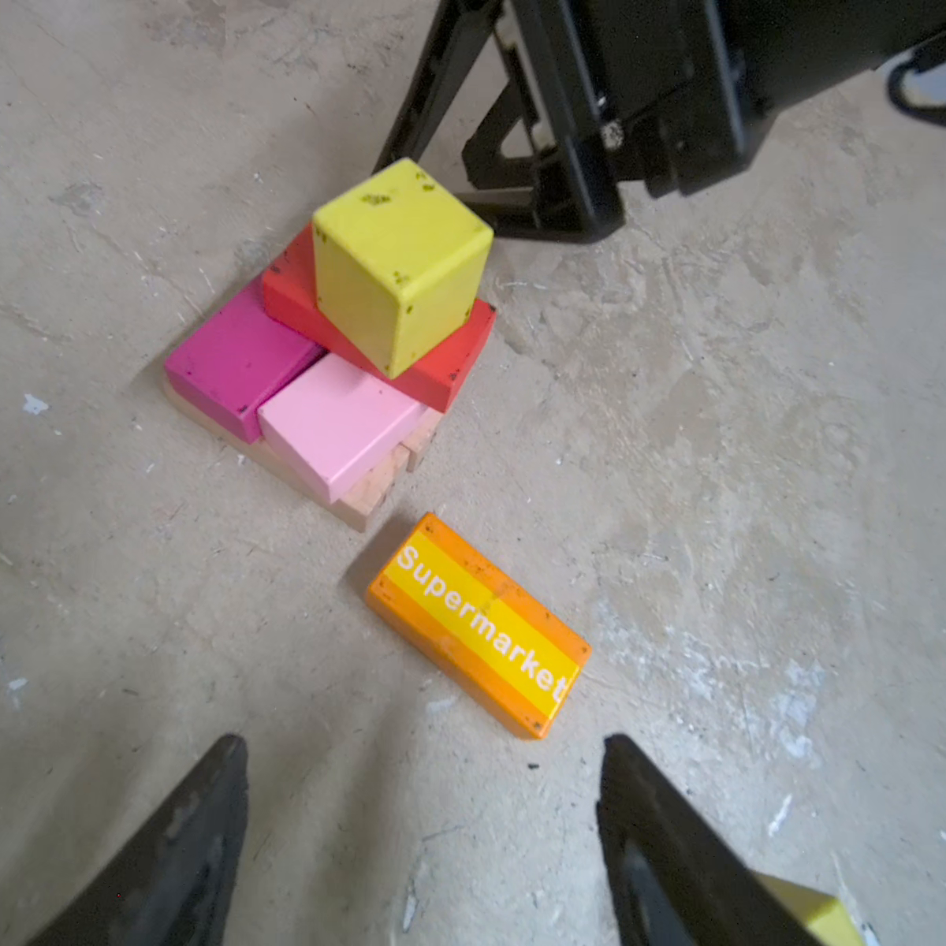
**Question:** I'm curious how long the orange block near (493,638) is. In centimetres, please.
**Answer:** 5.8 centimetres

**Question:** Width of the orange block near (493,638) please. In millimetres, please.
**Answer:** 30 millimetres

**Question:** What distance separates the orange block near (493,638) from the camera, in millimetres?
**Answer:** 144 millimetres

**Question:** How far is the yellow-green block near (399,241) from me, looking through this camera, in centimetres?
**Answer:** 11.5 centimetres

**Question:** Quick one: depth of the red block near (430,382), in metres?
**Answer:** 0.141 metres

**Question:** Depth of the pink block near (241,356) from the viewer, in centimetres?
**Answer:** 14.9 centimetres

